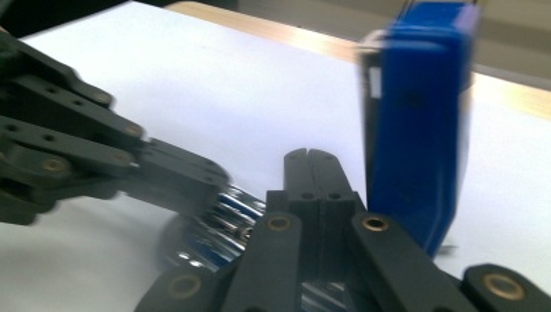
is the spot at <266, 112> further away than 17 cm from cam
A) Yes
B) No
A
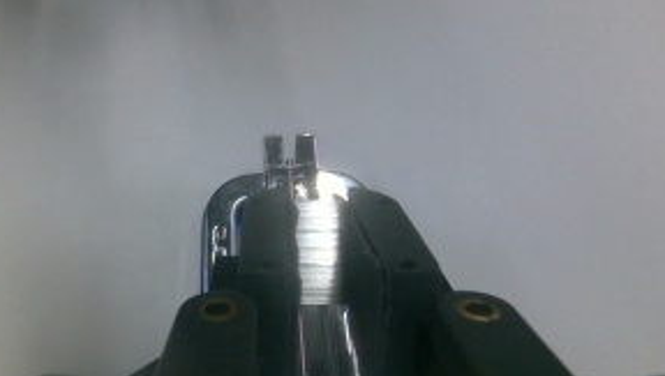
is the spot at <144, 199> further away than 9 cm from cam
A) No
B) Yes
B
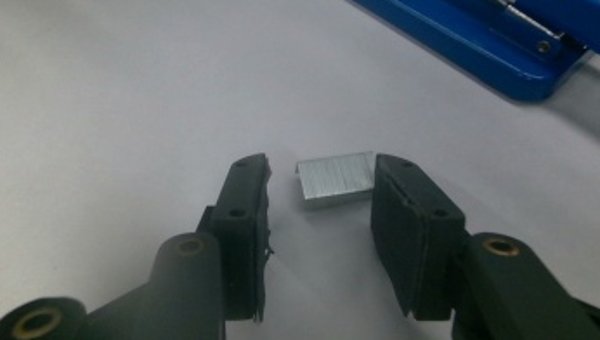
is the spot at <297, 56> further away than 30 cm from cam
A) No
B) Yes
A
